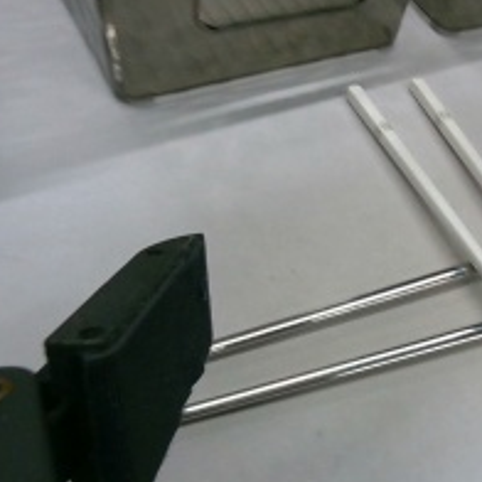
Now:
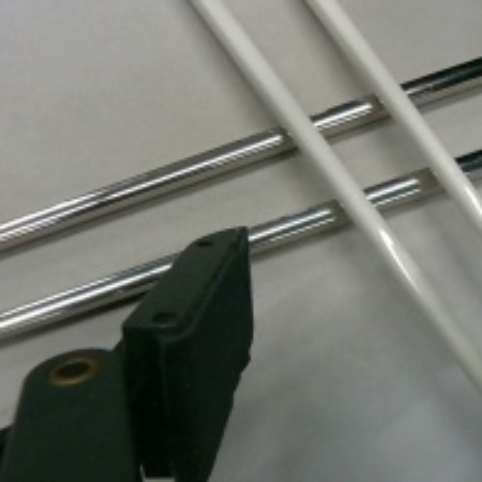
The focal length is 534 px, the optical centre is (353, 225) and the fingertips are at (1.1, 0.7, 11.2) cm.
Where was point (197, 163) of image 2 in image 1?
[415, 282]
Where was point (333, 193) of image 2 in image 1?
out of view
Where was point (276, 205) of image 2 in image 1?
[466, 315]
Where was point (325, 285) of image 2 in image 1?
out of view
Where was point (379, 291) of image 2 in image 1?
out of view
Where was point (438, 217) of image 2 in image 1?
out of view
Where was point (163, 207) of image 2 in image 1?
[395, 310]
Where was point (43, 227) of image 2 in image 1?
[326, 316]
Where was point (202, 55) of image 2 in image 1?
[408, 207]
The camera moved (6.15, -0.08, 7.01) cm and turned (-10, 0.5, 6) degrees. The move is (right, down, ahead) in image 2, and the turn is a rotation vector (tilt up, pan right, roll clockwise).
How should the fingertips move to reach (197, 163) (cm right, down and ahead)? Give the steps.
Match in image 1: (415, 282)
Lens distortion: small
With the camera's turn undone = (415, 282) rotated by (10, -0.5, -6) degrees = (411, 182)
Shift in x = 411 − 197 = 214 px
Pixels from centre = 411 − 353 = 58 px
Depth = (focal length × move right − pixels from centre × move ahead) ÷ shift = (534 × 6.15 − 58 × 7.01) ÷ 214 = (3284.1 − 406.58) ÷ 214 = 2877.52 ÷ 214 = 13.4 cm
Right of the camera = (x − centre x) × depth ÷ focal length = (197 − 353) × 13.4 ÷ 534 = -3.9 cm
Down from the camera = (y − centre y) × depth ÷ focal length = (163 − 225) × 13.4 ÷ 534 = -1.6 cm
From the fingertips = (right, down, depth) − fingertips = (-3.9, -1.6, 13.4) − (1.1, 0.7, 11.2) = (-5.0, -2.3, 2.2) cm
Between the fingers? no
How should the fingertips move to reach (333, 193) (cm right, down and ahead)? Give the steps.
Match in image 1: out of view, so can't triangulate
Estimated depth ≈ 13.7 cm
Right of the camera = (x − centre x) × depth ÷ focal length = (333 − 353) × 13.7 ÷ 534 = -0.5 cm
Down from the camera = (y − centre y) × depth ÷ focal length = (193 − 225) × 13.7 ÷ 534 = -0.8 cm
From the fingertips = (right, down, depth) − fingertips = (-0.5, -0.8, 13.7) − (1.1, 0.7, 11.2) = (-1.6, -1.5, 2.5) cm
Between the fingers? no
